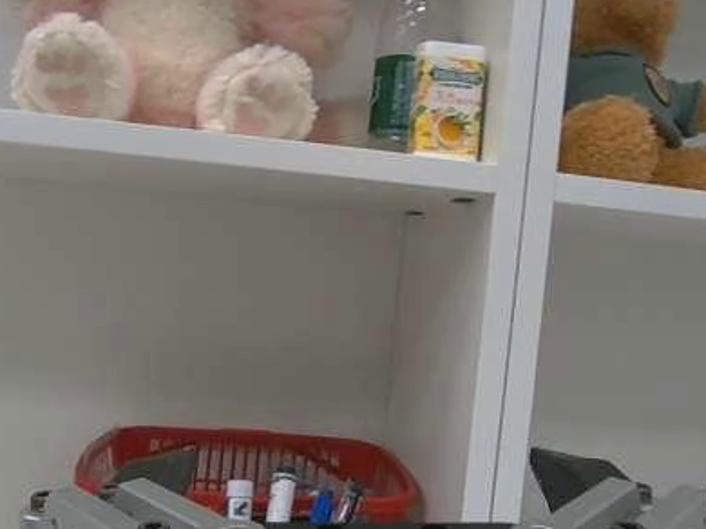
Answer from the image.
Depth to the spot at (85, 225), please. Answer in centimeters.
62.3
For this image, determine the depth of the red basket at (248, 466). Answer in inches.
25.0
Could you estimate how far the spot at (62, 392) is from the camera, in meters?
0.621
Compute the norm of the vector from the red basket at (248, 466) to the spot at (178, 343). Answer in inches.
5.1
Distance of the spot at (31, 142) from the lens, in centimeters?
39.1
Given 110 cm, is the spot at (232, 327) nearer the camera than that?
Yes
